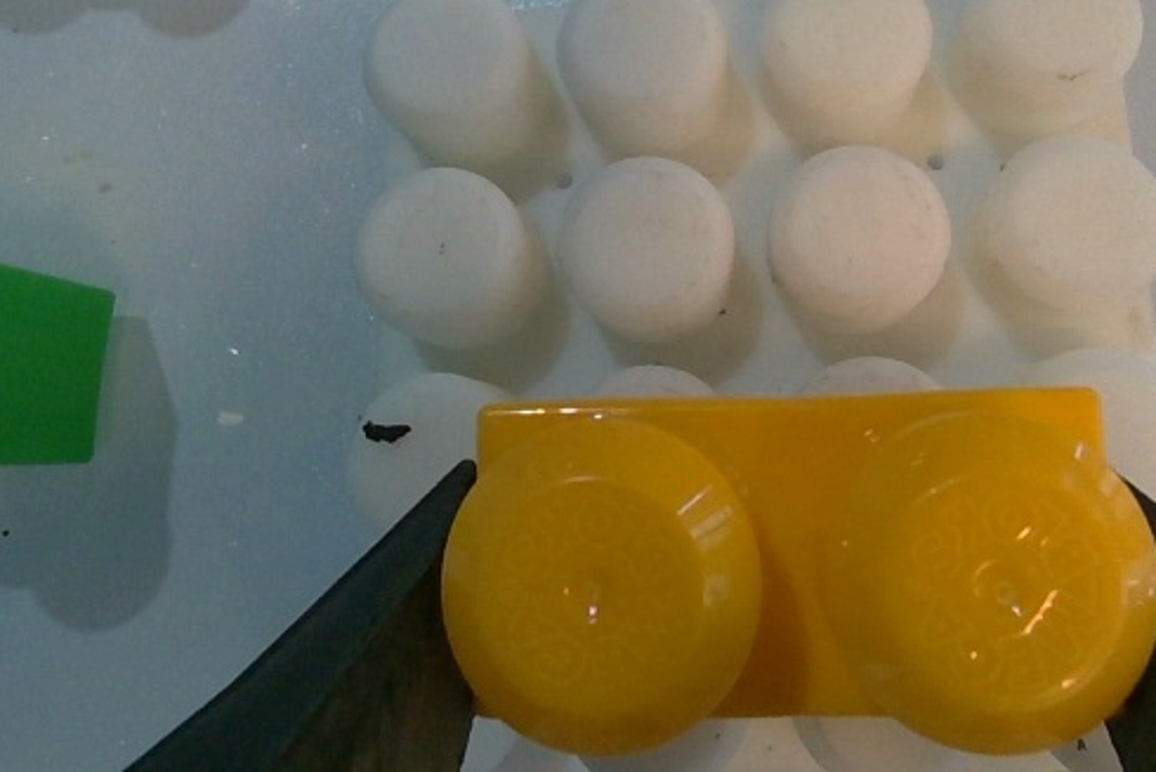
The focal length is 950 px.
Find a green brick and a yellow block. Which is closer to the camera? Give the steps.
Green brick: at (22, 334), depth ≈ 14.6 cm
Yellow block: at (928, 558), depth ≈ 7.1 cm
Compare the depths: 7.1 < 14.6
Answer: yellow block
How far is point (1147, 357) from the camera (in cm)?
14.1
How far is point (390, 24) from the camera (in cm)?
14.5
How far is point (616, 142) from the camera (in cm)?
14.8
